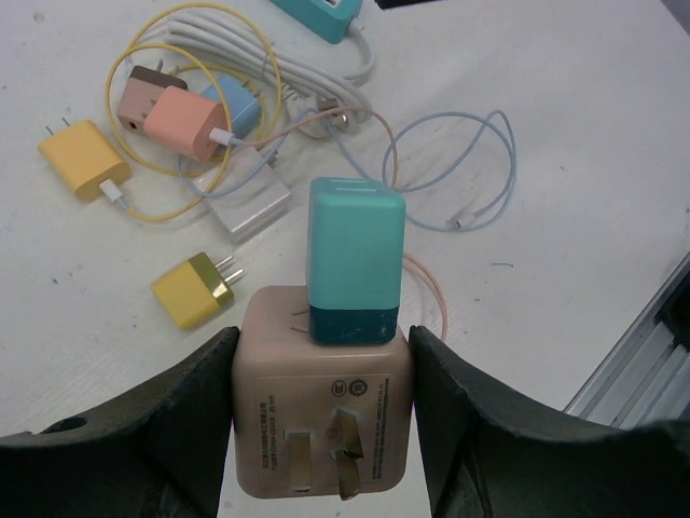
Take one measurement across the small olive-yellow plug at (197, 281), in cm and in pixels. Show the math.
True size: about 4.2 cm
Endpoints: (184, 263), (218, 311)
Size in the image = sqrt((218 - 184)^2 + (311 - 263)^2) = 59 px
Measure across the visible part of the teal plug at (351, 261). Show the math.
True size: about 2.6 cm
Endpoints: (307, 260), (402, 264)
Size in the image = sqrt((402 - 307)^2 + (264 - 260)^2) = 95 px
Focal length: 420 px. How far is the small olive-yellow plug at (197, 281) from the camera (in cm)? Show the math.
Depth = focal length * true size / size in the image = 420 * 4.2 / 59 = 29.9 cm
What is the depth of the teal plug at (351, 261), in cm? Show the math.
Depth = focal length * true size / size in the image = 420 * 2.6 / 95 = 11.5 cm
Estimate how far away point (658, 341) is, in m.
0.418
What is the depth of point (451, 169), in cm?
40.2
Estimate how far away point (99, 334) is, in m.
0.297
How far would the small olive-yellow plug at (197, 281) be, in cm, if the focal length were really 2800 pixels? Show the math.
Depth = focal length * true size / size in the image = 2800 * 4.2 / 59 = 199.3 cm
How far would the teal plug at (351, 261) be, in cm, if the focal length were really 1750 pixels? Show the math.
Depth = focal length * true size / size in the image = 1750 * 2.6 / 95 = 47.9 cm
